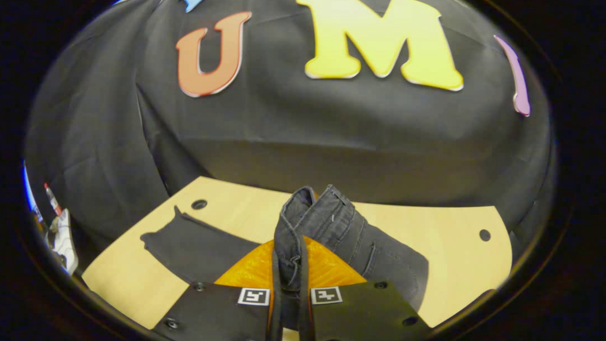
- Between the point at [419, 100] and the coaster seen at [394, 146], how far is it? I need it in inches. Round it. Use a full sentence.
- I don't see any coaster in this image.
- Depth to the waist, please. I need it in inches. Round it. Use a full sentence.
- From where the picture was taken, the waist is about 7 in away.
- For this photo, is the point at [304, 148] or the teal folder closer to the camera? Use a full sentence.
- I don't see any teal folder in this image.
